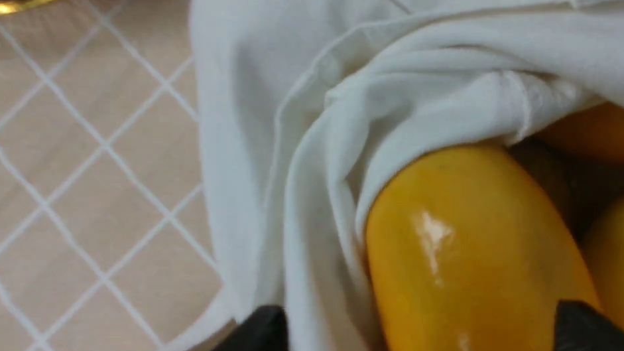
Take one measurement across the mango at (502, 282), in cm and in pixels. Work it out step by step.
True size ≈ 6.2 cm
Edges: (379, 313), (583, 262)
Apparent size = √((583 - 379)² + (313 - 262)²) = 210 px
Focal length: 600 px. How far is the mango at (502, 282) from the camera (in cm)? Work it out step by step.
Distance = focal length × true size / apparent size = 600 × 6.2 / 210 = 17.7 cm
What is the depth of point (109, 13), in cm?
26.1
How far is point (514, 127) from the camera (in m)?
0.176
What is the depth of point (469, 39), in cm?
18.1
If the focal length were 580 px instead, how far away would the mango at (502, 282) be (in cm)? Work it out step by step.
Distance = focal length × true size / apparent size = 580 × 6.2 / 210 = 17.1 cm
